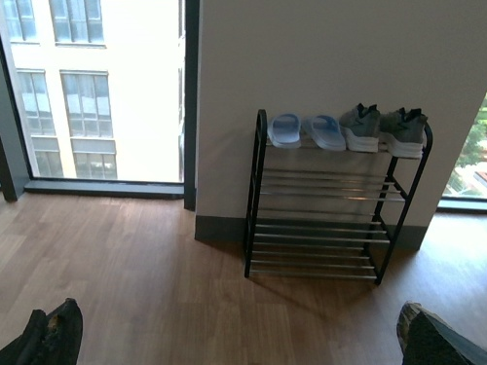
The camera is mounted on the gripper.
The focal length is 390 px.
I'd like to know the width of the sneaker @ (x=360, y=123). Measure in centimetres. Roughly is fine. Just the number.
11
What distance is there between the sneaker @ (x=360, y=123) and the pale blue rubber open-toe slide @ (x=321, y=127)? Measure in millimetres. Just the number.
112
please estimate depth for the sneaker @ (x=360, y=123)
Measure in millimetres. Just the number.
1131
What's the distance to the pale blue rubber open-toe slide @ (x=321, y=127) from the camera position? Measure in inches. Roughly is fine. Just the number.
47
